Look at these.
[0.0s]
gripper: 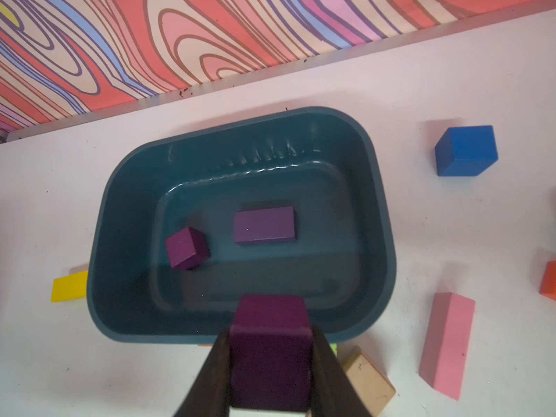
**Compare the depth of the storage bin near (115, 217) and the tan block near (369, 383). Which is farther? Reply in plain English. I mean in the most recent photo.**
From the camera's viewpoint, the farther of the storage bin near (115, 217) and the tan block near (369, 383) is the storage bin.

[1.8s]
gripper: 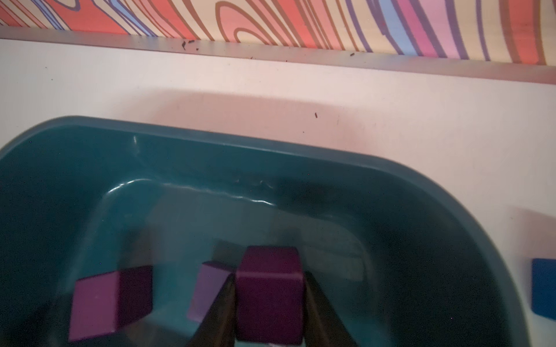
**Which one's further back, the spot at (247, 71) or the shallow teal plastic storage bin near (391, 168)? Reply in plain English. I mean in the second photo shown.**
Between the shallow teal plastic storage bin near (391, 168) and the spot at (247, 71), the one that lies farther from the camera is the spot at (247, 71).

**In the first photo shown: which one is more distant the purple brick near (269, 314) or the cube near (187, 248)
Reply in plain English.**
Given the purple brick near (269, 314) and the cube near (187, 248), the farther one from the lens is the cube.

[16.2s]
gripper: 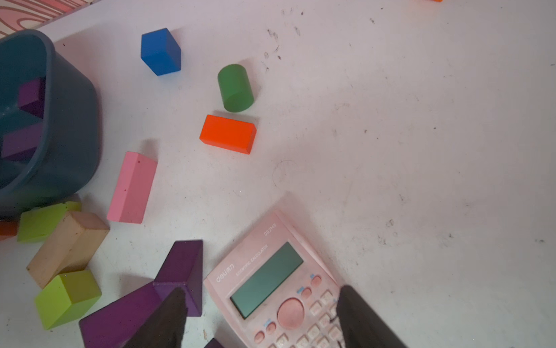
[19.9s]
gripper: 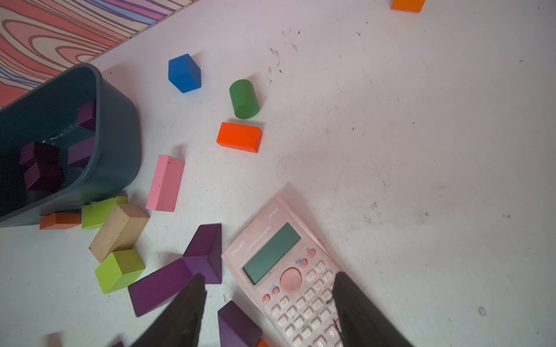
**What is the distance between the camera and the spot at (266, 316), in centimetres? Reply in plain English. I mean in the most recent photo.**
The distance from the camera to the spot at (266, 316) is 17.9 cm.

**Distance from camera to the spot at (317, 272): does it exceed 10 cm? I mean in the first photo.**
yes

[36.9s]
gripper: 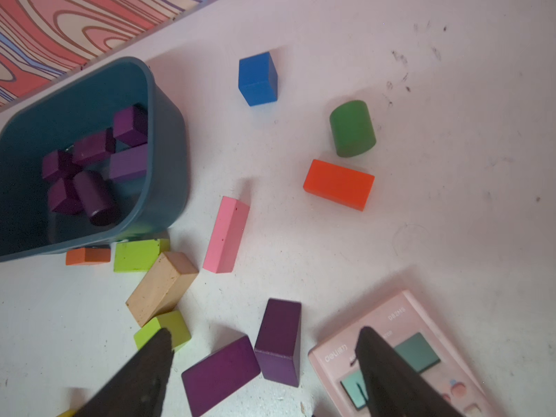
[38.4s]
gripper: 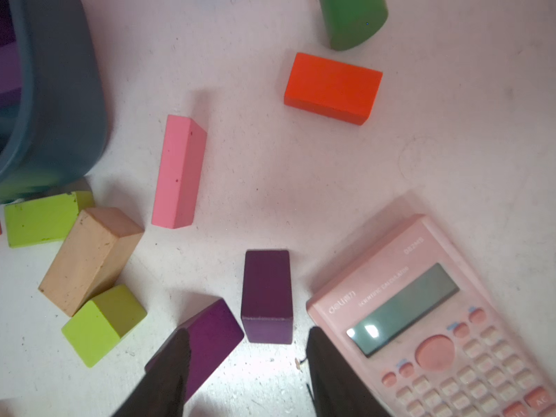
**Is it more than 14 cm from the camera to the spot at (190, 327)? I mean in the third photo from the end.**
no

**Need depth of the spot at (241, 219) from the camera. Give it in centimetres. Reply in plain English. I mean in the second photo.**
The distance from the camera to the spot at (241, 219) comes out to 14.5 cm.

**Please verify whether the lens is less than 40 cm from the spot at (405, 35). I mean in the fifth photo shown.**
yes

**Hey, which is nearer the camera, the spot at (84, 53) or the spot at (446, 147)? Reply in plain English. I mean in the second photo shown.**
Out of the spot at (84, 53) and the spot at (446, 147), closest to the camera is the spot at (446, 147).

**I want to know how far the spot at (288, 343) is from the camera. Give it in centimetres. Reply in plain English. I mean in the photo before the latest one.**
Seen from the camera, the spot at (288, 343) lies at a depth of 17.0 cm.

